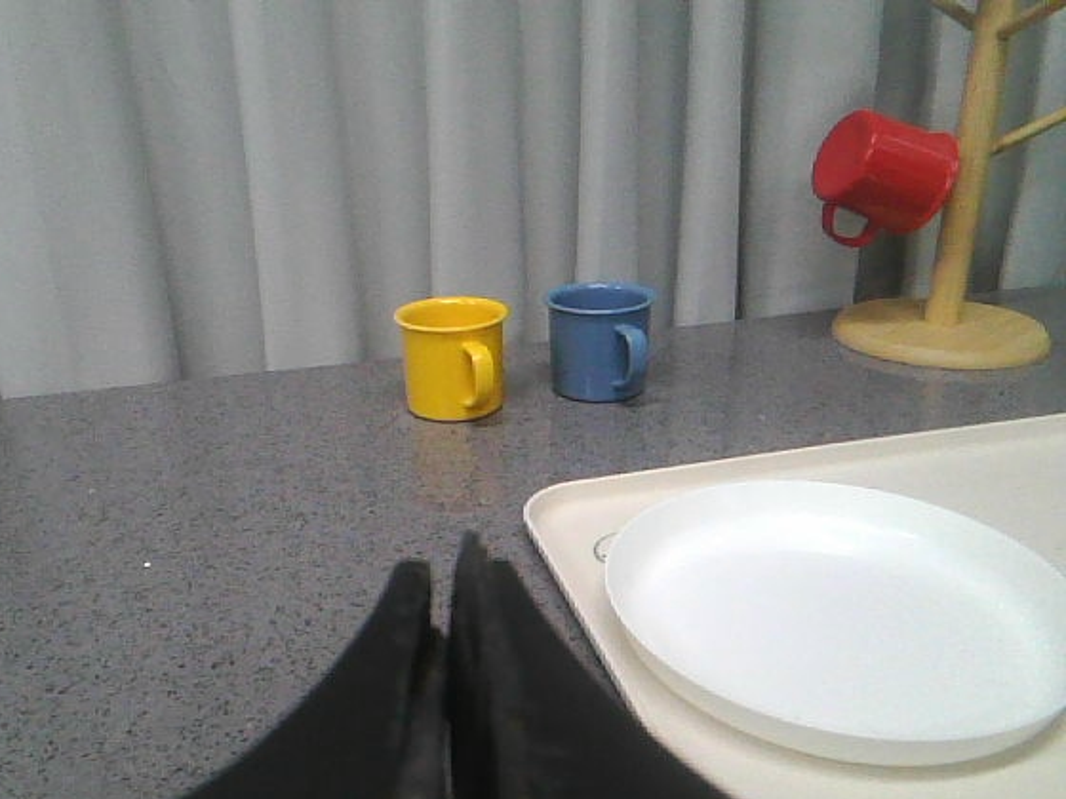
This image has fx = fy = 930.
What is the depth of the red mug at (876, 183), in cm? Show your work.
Physical size ≈ 9.7 cm
Opposite edges: (816, 165), (943, 203)
Size in the image = √((943 − 816)² + (203 − 165)²) = 133 px
Depth = focal length × physical size / size in the image = 930 × 9.7 / 133 = 67.8 cm
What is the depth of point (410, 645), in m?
0.095
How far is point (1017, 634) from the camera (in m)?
0.377
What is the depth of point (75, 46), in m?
0.638
